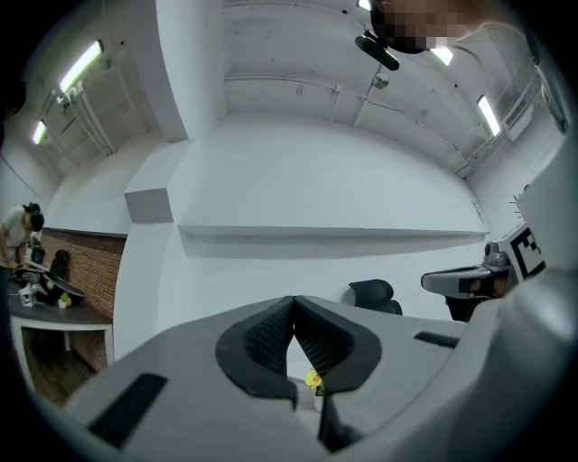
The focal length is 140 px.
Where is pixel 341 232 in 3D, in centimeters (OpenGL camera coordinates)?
(35.2, -2.0, -89.5)

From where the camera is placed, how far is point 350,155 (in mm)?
1211

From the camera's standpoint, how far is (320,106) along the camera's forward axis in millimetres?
1398

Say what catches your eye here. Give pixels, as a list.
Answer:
- flower [312, 380]

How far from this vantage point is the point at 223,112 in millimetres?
1293

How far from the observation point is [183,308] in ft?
2.092

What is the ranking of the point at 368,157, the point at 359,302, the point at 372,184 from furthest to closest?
the point at 368,157 → the point at 372,184 → the point at 359,302

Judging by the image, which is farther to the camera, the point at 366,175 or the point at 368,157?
the point at 368,157

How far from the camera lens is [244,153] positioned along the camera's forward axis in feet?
3.362

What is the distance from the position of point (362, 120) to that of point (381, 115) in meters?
0.308

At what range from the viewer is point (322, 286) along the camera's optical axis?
31.76 inches

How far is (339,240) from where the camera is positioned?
959mm

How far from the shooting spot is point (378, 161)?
1.269 meters

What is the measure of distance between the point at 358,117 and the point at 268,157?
1535 mm

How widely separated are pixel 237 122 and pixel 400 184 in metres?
1.927

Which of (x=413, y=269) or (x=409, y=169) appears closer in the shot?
(x=413, y=269)

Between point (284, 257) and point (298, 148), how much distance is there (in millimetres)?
968

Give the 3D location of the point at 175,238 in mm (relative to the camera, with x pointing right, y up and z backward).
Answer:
(-685, -55, -679)
